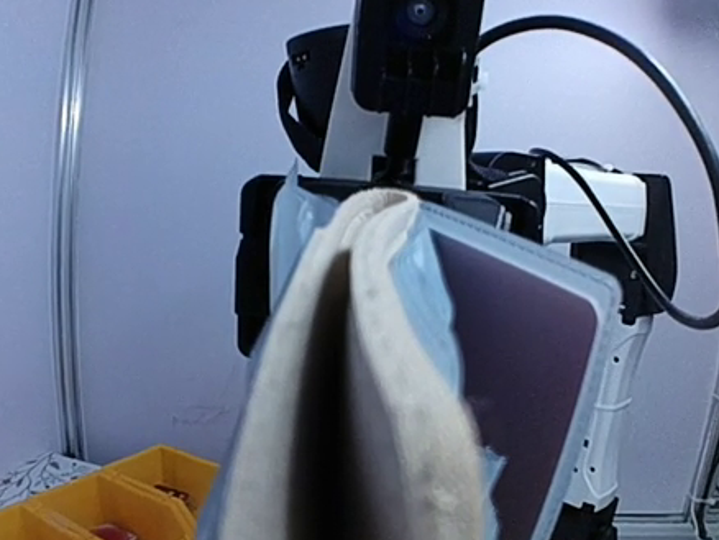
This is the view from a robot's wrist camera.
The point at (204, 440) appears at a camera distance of 32.7 inches.
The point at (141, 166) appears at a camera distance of 31.8 inches.
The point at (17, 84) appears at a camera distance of 27.6 inches.
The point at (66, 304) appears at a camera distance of 33.0 inches.
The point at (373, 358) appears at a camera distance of 2.5 inches.
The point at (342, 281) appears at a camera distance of 2.9 inches.
